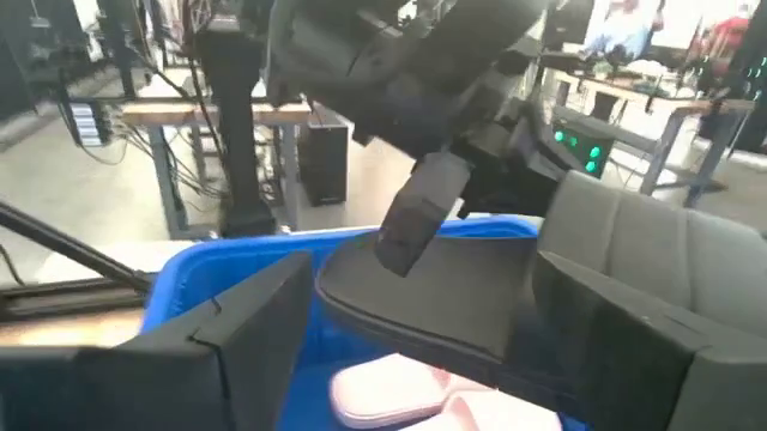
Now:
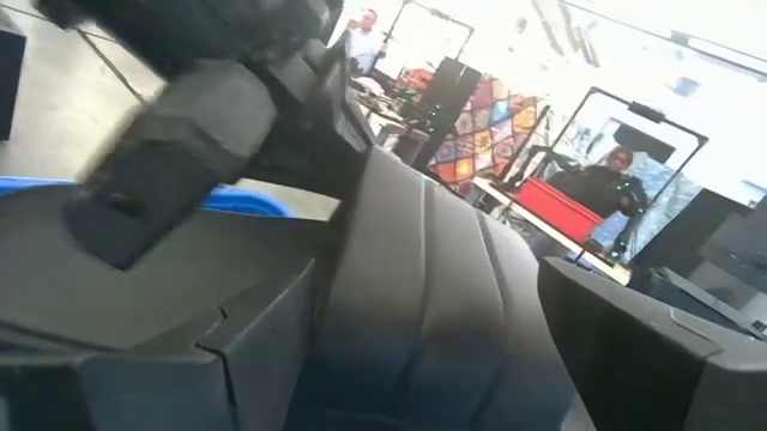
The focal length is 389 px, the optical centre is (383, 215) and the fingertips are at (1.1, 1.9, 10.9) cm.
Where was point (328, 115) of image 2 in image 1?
[520, 160]
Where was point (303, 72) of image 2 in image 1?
[497, 134]
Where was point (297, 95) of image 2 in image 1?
[493, 153]
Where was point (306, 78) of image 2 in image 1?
[498, 139]
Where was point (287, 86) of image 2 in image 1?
[484, 150]
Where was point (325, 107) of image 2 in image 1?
[515, 155]
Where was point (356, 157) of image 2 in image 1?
[553, 185]
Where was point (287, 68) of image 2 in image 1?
[483, 136]
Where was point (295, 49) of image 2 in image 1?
[487, 122]
